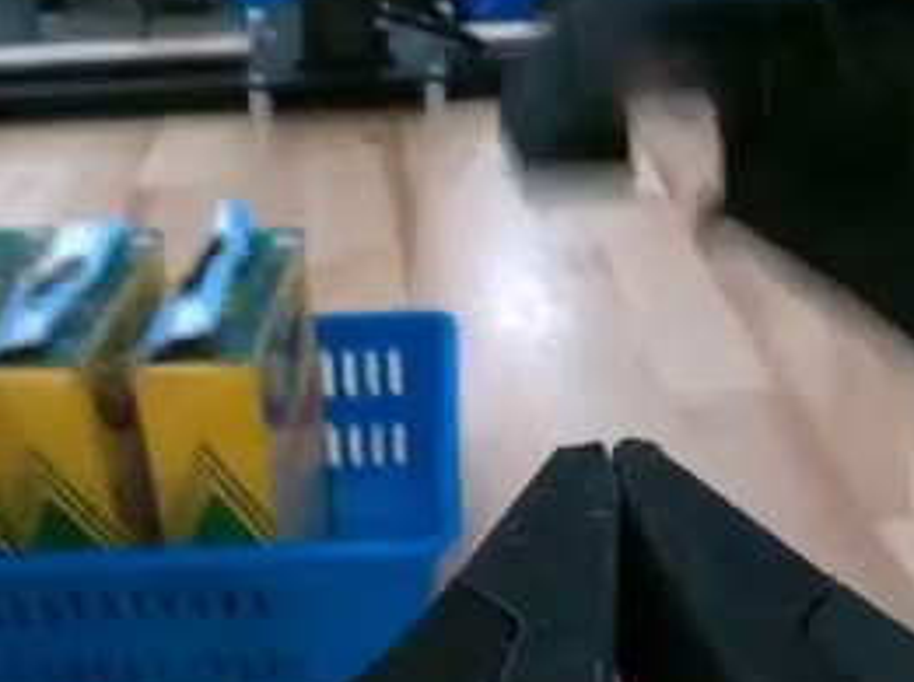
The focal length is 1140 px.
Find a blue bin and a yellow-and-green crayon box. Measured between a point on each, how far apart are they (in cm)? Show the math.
Blue bin: pixel (75, 627), depth: about 26.9 cm
Yellow-and-green crayon box: pixel (225, 361), depth: about 25.1 cm
Gap in the image plane: about 7.6 cm
Depth gap = 26.9 - 25.1 = 1.8 cm
Total distance = sqrt(gap in the image plane^2 + depth gap^2) = sqrt(7.6^2 + 1.8^2) = 7.8 cm
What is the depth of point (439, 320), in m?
0.346
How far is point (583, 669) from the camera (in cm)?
6.4
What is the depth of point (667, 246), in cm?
52.5
